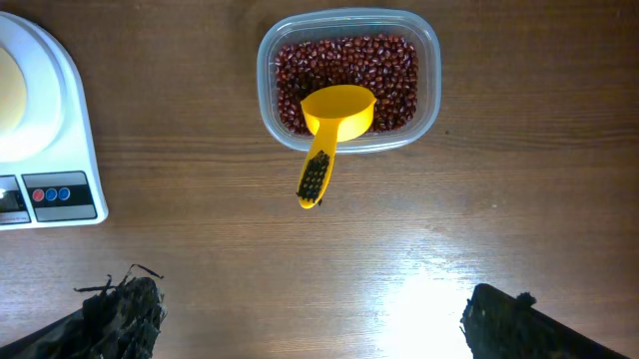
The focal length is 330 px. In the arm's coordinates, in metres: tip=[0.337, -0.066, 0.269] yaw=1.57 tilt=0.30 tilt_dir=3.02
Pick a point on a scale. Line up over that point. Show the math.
Scale: at (52, 195)
Going straight down, the gripper lands at: (311, 205)
Offset right in the picture: about -0.280 m
Offset up in the picture: about -0.017 m, ignoring height (the point only appears above the landing spot because of the viewpoint)
Picture right, in the arm's axes = (cos(yaw), sin(yaw)) = (cos(1.57), sin(1.57)) = (0.001, 1.000)
Picture up, in the arm's axes = (-sin(yaw), cos(yaw)) = (-1.000, 0.001)
Move = offset right * picture right + offset up * picture up = -0.280 * (0.001, 1.000) + (-0.017) * (-1.000, 0.001) = (0.017, -0.280) m
Goal = tip + move = (0.337, -0.066) + (0.017, -0.280) = (0.354, -0.346) m
Distance to move = sqrt(0.017^2 + (-0.280)^2) = 0.281 m
Lined up already (within 0.02 m)? 0.281 >= 0.02, so no
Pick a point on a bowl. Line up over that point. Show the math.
Bowl: at (353, 21)
Going straight down, the gripper lands at: (311, 205)
Offset right in the picture: about 0.038 m
Offset up in the picture: about 0.145 m
Picture right, in the arm's axes = (cos(yaw), sin(yaw)) = (cos(1.57), sin(1.57)) = (0.001, 1.000)
Picture up, in the arm's axes = (-sin(yaw), cos(yaw)) = (-1.000, 0.001)
Move = offset right * picture right + offset up * picture up = 0.038 * (0.001, 1.000) + 0.145 * (-1.000, 0.001) = (-0.145, 0.038) m
Goal = tip + move = (0.337, -0.066) + (-0.145, 0.038) = (0.192, -0.028) m
Distance to move = sqrt((-0.145)^2 + 0.038^2) = 0.150 m
Lined up already (within 0.02 m)? 0.150 >= 0.02, so no
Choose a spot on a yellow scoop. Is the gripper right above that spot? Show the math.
Yellow scoop: at (337, 106)
Going straight down, the gripper lands at: (311, 205)
Offset right in the picture: about 0.025 m
Offset up in the picture: about 0.073 m
Picture right, in the arm's axes = (cos(yaw), sin(yaw)) = (cos(1.57), sin(1.57)) = (0.001, 1.000)
Picture up, in the arm's axes = (-sin(yaw), cos(yaw)) = (-1.000, 0.001)
Move = offset right * picture right + offset up * picture up = 0.025 * (0.001, 1.000) + 0.073 * (-1.000, 0.001) = (-0.073, 0.025) m
Goal = tip + move = (0.337, -0.066) + (-0.073, 0.025) = (0.264, -0.041) m
Distance to move = sqrt((-0.073)^2 + 0.025^2) = 0.077 m
Lined up (within 0.02 m)? 0.077 >= 0.02, so no
